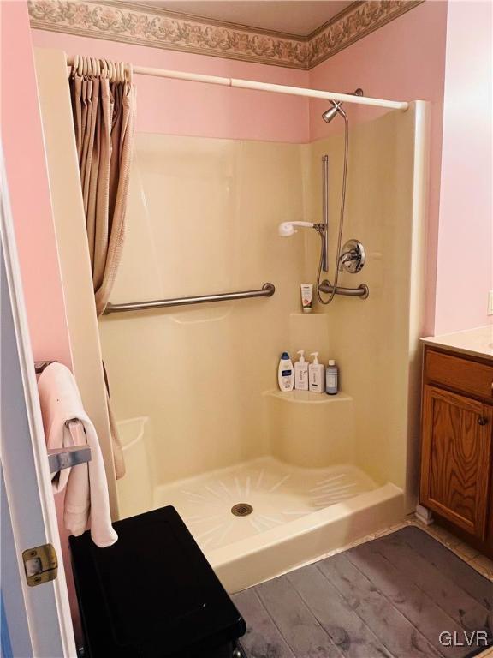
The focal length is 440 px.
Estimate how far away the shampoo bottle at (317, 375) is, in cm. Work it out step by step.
Opposite edges: (316, 352), (316, 393)
True size ~ 22.8 cm
Size in the image = 393 - 352 = 41 px
Distance = focal length * true size / size in the image = 440 * 22.8 / 41 = 244.7 cm
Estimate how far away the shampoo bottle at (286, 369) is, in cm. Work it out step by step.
Opposite edges: (285, 351), (285, 392)
True size ~ 22.9 cm
Size in the image = 392 - 351 = 41 px
Distance = focal length * true size / size in the image = 440 * 22.9 / 41 = 245.8 cm
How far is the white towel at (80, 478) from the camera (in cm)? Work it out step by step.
Opposite edges: (63, 364), (95, 544)
True size ~ 36.5 cm
Size in the image = sqrt((95 - 63)**2 + (544 - 364)**2) = 183 px
Distance = focal length * true size / size in the image = 440 * 36.5 / 183 = 87.8 cm
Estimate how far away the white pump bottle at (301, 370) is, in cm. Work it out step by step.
Opposite edges: (300, 350), (301, 391)
True size ~ 23.2 cm
Size in the image = sqrt((301 - 300)**2 + (391 - 350)**2) = 41 px
Distance = focal length * true size / size in the image = 440 * 23.2 / 41 = 249.0 cm
